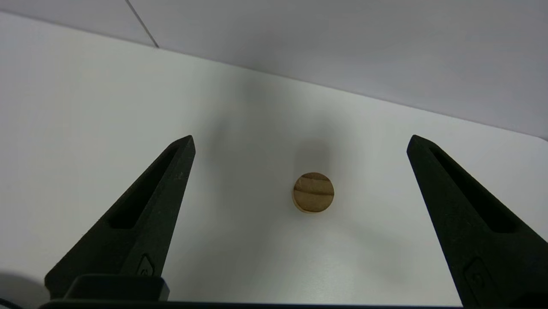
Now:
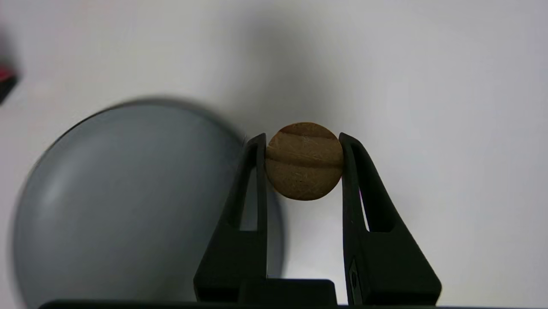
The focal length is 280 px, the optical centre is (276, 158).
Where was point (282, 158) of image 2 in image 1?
moved
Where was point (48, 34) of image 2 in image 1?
out of view
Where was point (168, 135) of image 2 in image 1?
out of view
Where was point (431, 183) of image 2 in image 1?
out of view
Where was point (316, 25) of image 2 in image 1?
[140, 158]
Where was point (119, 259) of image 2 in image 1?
out of view
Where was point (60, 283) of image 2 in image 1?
out of view
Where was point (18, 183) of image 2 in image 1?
out of view
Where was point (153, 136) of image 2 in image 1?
out of view
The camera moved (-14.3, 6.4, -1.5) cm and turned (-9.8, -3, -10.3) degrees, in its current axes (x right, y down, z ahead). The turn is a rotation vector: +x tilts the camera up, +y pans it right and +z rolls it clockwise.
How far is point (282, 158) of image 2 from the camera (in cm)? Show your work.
Match in image 1: it moved, so can't triangulate
Estimated depth ≈ 13.2 cm
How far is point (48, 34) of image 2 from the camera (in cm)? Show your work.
Match in image 1: out of view, so can't triangulate
Estimated depth ≈ 26.4 cm
